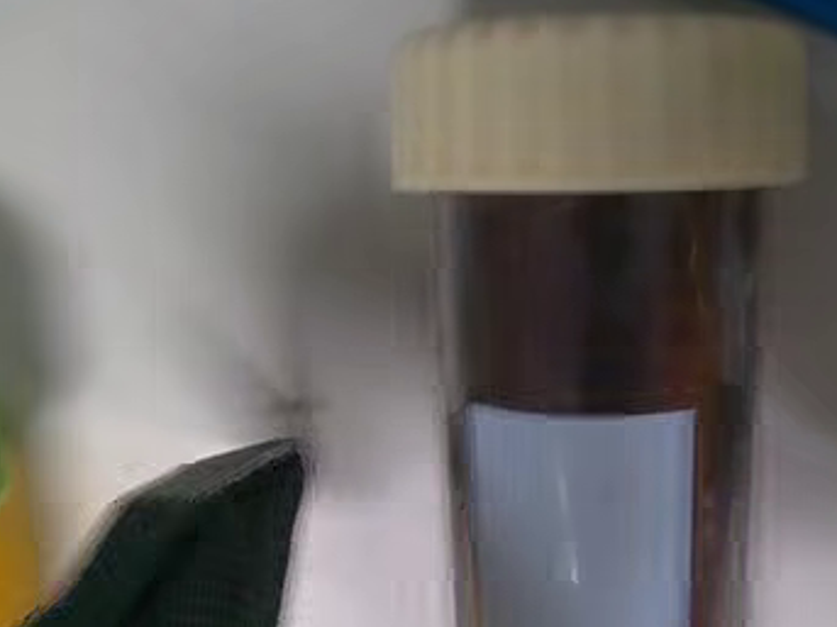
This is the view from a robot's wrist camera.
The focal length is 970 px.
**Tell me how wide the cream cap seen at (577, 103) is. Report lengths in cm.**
About 1.3 cm

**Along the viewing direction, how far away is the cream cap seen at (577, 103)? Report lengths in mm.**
About 73 mm

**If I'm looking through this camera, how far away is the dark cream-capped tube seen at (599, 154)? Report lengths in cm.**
About 7.3 cm

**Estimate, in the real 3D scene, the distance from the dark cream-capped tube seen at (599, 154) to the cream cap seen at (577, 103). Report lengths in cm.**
About 0.4 cm

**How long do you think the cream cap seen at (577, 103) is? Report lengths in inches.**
About 1.3 in

